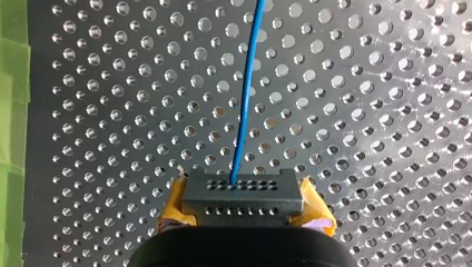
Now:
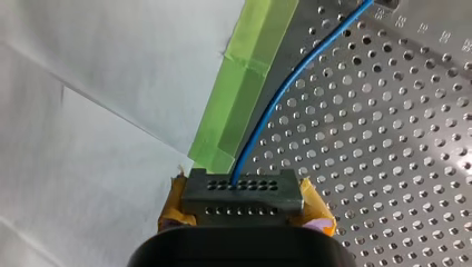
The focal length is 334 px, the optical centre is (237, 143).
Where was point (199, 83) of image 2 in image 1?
out of view
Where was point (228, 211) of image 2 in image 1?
moved
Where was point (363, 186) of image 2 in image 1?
[201, 36]
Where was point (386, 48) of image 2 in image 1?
out of view
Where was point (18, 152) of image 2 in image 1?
out of view
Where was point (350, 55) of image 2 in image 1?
out of view
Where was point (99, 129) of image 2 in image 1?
out of view
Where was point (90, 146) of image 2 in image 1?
out of view
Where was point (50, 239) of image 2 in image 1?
out of view
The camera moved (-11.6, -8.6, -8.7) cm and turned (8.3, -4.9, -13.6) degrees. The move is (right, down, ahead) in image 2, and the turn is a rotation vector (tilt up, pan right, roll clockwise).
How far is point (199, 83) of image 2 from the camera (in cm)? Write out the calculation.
Match in image 1: out of view, so can't triangulate
Estimated depth ≈ 36.6 cm
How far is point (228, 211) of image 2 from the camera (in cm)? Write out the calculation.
Match in image 1: it moved, so can't triangulate
Estimated depth ≈ 11.8 cm
